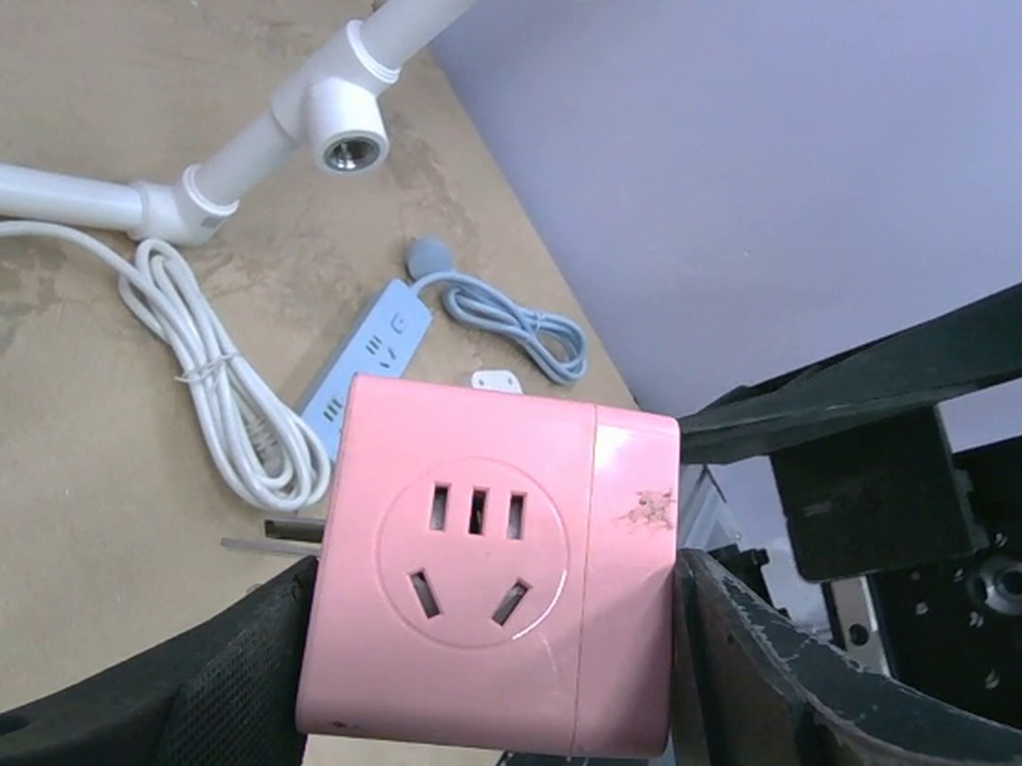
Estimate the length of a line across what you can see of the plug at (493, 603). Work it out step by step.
Actual span ≈ 5.6 cm
Edges: (479, 745), (514, 394)
Span in the image = sqrt((514 - 479)^2 + (745 - 394)^2) = 353 px
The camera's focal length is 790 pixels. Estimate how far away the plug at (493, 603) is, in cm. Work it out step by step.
Distance from the camera = focal length * actual span / span in the image = 790 * 5.6 / 353 = 12.5 cm
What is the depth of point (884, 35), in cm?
69.8
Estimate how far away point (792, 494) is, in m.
0.229
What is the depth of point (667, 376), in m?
0.925
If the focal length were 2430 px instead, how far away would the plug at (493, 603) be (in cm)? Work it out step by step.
Distance from the camera = focal length * actual span / span in the image = 2430 * 5.6 / 353 = 38.5 cm
